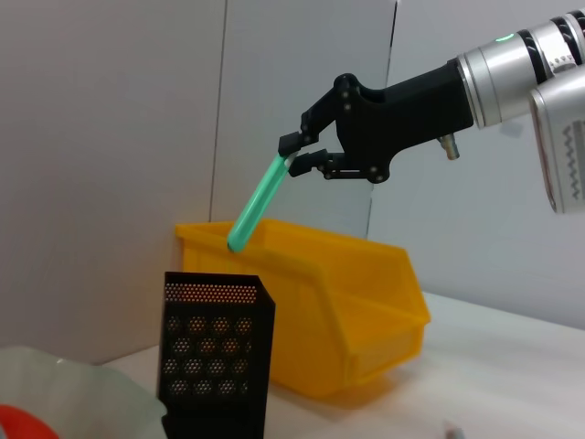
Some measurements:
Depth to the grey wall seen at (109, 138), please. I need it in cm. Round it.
47cm
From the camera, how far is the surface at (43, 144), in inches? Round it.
17in
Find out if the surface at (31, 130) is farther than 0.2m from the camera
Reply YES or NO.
YES
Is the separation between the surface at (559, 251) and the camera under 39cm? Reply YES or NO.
NO
